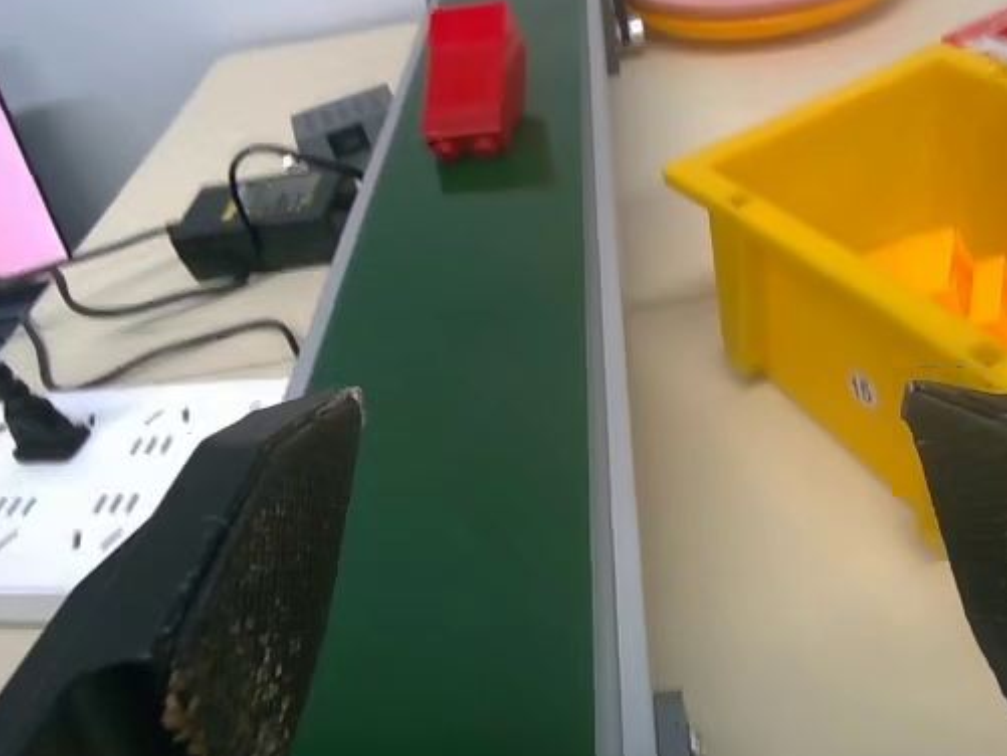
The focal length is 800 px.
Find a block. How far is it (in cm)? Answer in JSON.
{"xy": [469, 77], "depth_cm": 30.4}
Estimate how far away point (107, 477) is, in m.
0.29
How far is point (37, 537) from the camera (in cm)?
27.4
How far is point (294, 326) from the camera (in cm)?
37.3
